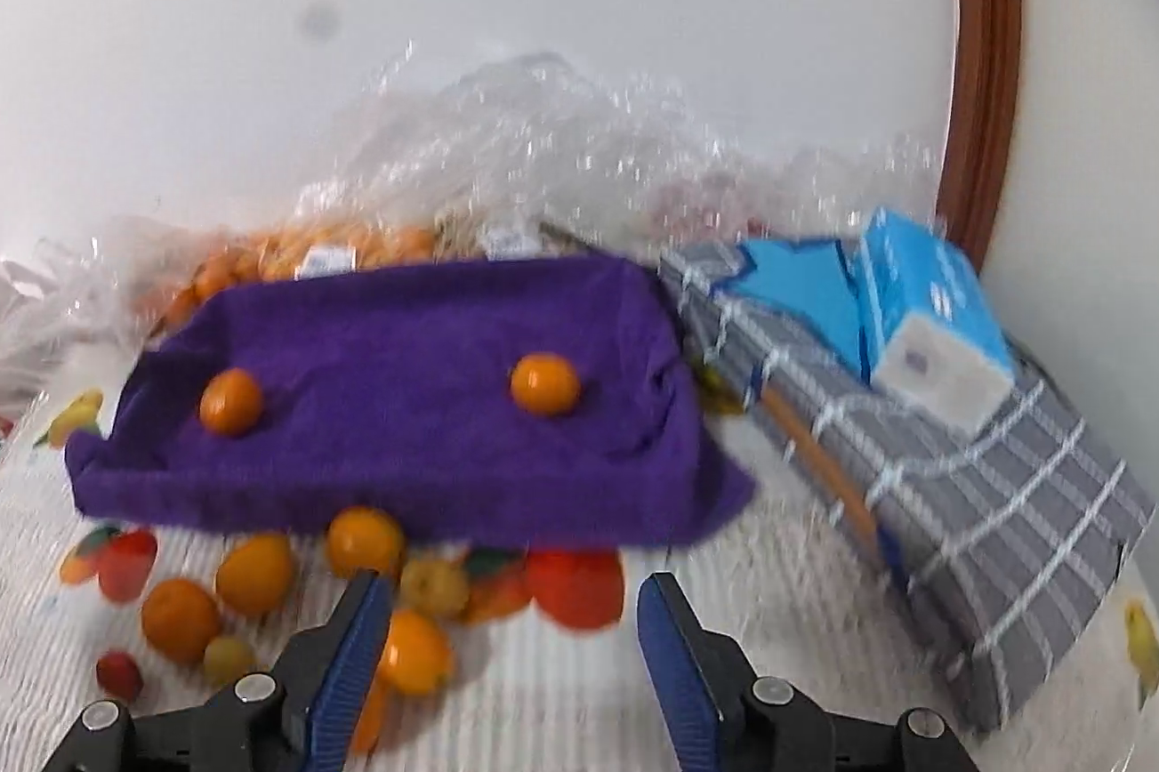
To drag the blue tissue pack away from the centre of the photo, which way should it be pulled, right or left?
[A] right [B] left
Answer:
A
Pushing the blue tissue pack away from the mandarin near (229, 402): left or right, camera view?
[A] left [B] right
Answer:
B
